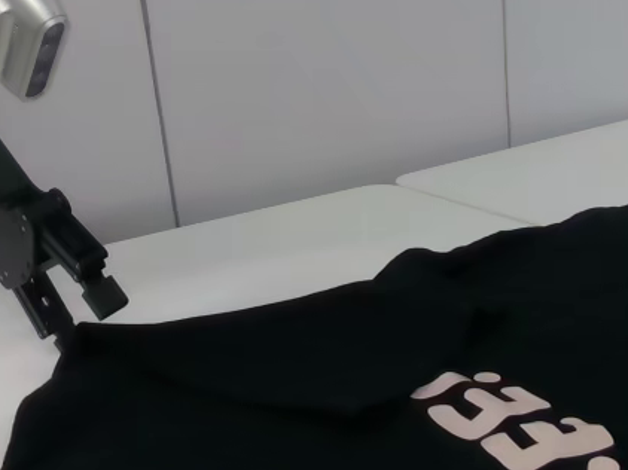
Depth reading at the spot at pixel (612, 66)?
(a) 159.8 centimetres
(b) 105.5 centimetres
(c) 241.8 centimetres
Answer:
(b)
I want to know how far the pale panelled wall at pixel (320, 11) is from the spot at pixel (454, 295).
(a) 41.8 centimetres
(b) 19.4 centimetres
(c) 194.9 centimetres
(d) 90.3 centimetres
Answer:
(a)
camera to the spot at pixel (606, 97) distance pls
(a) 106.4 centimetres
(b) 56.7 centimetres
Answer:
(a)
